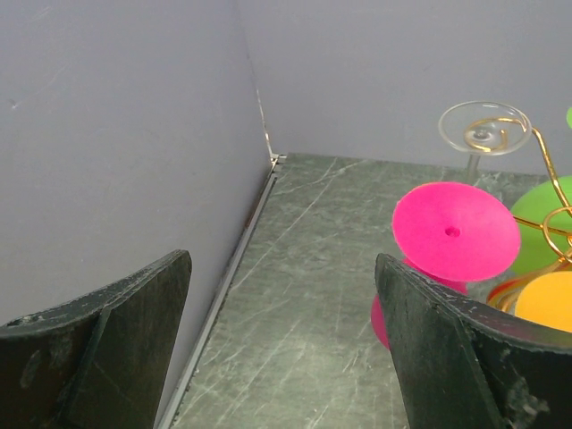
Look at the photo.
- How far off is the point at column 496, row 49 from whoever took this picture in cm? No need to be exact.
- 54 centimeters.
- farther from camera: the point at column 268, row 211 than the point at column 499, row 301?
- Yes.
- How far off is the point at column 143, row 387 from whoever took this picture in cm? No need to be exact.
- 11 centimeters.
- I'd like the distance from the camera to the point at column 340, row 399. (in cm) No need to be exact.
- 47 centimeters.
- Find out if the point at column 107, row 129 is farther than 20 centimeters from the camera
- Yes.
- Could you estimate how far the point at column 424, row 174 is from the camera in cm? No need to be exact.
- 72 centimeters.
